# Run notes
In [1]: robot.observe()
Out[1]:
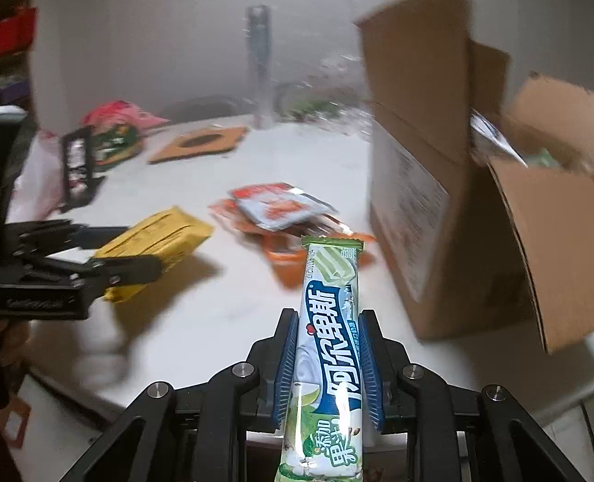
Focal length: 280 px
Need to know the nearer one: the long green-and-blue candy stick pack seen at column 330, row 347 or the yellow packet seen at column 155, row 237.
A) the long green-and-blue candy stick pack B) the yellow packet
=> A) the long green-and-blue candy stick pack
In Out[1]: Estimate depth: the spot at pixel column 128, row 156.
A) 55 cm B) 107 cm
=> A) 55 cm
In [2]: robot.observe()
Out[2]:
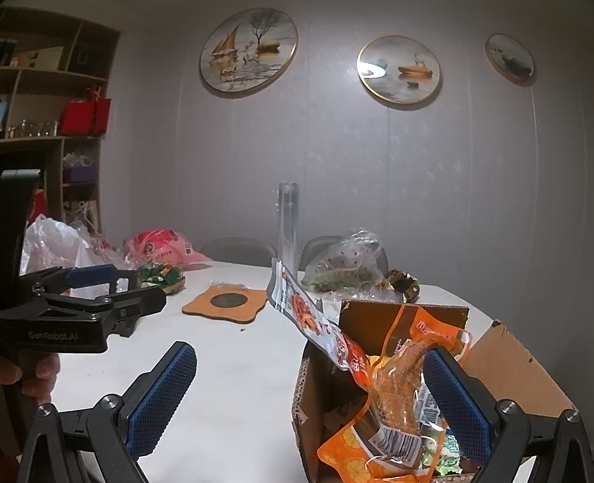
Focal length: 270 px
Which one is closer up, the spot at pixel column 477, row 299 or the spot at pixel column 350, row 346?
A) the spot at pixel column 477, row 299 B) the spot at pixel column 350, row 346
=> B) the spot at pixel column 350, row 346
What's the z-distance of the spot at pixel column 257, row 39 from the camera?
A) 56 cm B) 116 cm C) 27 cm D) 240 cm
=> B) 116 cm
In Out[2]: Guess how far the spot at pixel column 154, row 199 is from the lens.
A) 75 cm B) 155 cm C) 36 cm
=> B) 155 cm
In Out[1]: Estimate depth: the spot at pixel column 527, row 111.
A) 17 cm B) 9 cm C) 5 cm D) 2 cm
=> A) 17 cm
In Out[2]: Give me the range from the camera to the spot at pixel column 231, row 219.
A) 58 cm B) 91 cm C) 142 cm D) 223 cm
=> C) 142 cm
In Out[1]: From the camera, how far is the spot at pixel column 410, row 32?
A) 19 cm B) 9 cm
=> B) 9 cm
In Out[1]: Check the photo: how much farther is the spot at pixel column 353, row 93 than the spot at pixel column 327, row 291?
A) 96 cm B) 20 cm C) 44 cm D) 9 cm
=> C) 44 cm
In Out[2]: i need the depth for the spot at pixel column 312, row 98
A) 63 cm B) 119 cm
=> B) 119 cm
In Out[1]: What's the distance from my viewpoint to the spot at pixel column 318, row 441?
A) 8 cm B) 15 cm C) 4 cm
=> A) 8 cm
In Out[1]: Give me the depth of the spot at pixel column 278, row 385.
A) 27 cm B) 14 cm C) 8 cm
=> C) 8 cm
